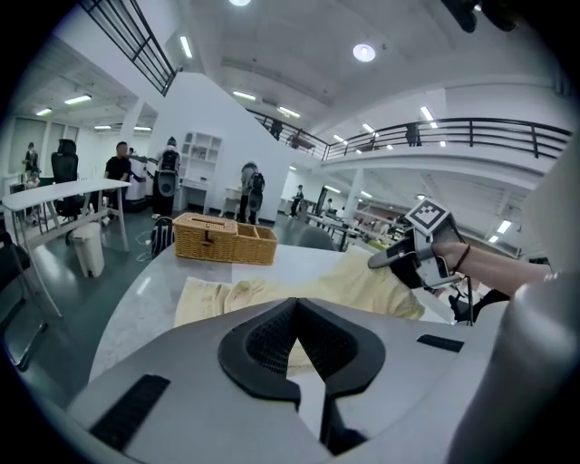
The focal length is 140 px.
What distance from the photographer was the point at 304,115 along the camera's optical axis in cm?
668.3

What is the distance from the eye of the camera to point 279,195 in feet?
13.061

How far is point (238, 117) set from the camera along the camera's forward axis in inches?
110.75

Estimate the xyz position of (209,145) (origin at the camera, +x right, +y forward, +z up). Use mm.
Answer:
(-2070, 2730, 2101)

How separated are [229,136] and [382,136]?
4.427 metres

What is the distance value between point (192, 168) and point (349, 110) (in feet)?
20.590

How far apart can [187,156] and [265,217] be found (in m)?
2.646

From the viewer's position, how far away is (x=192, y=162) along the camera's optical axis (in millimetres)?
2721

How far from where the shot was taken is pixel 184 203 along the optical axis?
2.844 m

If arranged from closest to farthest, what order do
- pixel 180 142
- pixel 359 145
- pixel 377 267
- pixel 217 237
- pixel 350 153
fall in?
pixel 377 267 < pixel 217 237 < pixel 180 142 < pixel 359 145 < pixel 350 153

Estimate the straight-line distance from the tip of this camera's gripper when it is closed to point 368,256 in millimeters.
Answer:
262

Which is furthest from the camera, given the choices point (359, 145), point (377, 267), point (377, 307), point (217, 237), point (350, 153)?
point (350, 153)

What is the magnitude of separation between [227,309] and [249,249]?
0.205 meters

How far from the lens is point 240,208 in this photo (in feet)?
10.478

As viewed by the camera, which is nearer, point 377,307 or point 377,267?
point 377,307

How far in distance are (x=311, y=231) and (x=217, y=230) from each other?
0.761m

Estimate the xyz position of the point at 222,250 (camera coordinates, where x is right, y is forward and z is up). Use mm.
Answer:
(-205, 365, -56)

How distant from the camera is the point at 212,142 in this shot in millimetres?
2752

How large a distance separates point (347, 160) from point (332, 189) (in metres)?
2.959

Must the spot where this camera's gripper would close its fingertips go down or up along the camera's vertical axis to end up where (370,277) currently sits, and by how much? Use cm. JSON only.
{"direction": "down", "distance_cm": 4.9}

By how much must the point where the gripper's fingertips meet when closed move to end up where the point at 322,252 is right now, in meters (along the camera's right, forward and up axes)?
(0.141, 0.611, -0.062)

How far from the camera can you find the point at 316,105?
5584 millimetres

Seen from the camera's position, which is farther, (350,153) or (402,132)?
(350,153)

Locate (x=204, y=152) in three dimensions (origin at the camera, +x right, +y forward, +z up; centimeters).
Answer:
(-222.5, 276.7, 194.2)

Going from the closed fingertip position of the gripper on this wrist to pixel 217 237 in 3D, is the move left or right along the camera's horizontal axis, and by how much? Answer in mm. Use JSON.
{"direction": "left", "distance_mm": 217}

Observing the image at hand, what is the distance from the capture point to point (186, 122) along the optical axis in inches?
91.41

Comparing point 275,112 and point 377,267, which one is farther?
point 275,112
